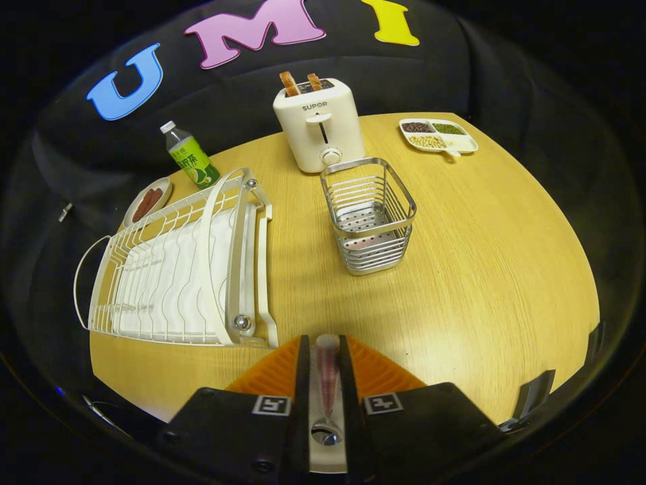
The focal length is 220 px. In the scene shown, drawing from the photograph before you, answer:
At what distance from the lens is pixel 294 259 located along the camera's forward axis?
0.283m

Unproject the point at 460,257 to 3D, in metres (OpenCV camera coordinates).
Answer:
(0.166, 0.019, 0.229)

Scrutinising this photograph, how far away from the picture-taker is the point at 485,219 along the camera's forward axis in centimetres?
24.8

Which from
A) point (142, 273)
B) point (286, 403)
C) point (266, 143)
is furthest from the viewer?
point (266, 143)

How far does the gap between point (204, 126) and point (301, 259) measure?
61.5 cm

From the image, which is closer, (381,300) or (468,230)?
(381,300)

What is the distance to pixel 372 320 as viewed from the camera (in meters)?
0.214

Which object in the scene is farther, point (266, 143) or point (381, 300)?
point (266, 143)

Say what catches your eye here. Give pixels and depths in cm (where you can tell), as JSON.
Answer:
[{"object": "slim spoon", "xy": [327, 377]}, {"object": "white dish rack", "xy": [184, 269], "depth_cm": 31.5}, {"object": "green bottle", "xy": [191, 156], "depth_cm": 35.8}, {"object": "wire basket", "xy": [369, 213]}, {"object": "small dish", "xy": [147, 201], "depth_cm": 49.3}, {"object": "wooden table", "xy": [493, 269], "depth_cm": 20.7}]

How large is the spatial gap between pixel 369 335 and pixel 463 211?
22.9 centimetres

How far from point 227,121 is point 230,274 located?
617 millimetres

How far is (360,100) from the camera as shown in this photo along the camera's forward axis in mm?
551

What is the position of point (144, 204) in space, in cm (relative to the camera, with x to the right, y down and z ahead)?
(-53.6, -13.9, 49.1)

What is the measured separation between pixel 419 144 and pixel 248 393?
0.463 m

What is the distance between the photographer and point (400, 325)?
20.5cm

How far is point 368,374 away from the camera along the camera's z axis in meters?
0.086

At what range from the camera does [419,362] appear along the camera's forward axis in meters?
0.175

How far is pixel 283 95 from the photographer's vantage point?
12.07 inches
